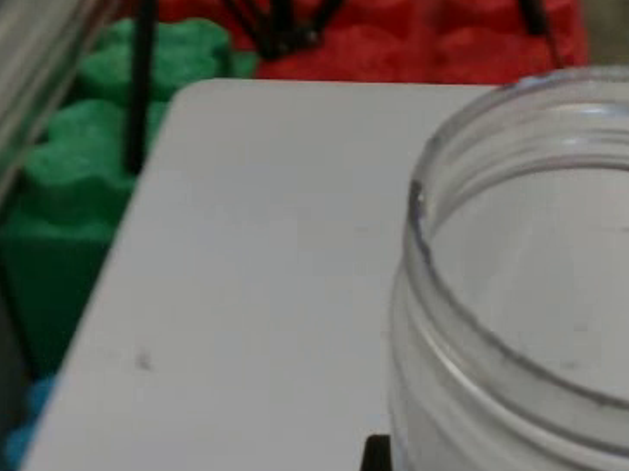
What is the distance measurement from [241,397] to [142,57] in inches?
12.69

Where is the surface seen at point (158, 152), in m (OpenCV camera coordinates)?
(-0.102, -0.054, 0.691)

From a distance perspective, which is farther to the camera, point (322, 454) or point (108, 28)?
point (108, 28)

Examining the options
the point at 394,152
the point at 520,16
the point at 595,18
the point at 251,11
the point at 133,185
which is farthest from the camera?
the point at 595,18

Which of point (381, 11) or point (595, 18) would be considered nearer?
point (381, 11)

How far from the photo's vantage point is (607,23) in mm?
2046

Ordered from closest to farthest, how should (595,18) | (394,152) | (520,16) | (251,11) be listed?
(394,152), (251,11), (520,16), (595,18)

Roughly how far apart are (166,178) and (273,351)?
17.9 cm

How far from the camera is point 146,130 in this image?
761mm

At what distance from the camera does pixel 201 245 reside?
1.995 ft

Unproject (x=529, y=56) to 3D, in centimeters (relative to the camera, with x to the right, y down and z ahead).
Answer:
(18.2, -15.2, 89.1)

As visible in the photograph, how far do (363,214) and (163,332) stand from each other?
0.15 m

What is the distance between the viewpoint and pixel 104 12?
1.00m

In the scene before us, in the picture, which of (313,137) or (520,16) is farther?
(520,16)

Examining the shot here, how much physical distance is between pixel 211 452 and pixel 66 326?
1.290 feet

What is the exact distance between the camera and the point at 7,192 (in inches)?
30.70

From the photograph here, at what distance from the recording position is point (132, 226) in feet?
2.05

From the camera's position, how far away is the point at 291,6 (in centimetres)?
88.8

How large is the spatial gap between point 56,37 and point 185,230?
347 mm

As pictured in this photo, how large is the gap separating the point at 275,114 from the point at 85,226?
17.2 cm

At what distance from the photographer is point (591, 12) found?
208.1 cm

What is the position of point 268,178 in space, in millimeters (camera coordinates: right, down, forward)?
(-29, -36, 662)

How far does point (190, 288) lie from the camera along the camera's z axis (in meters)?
0.58
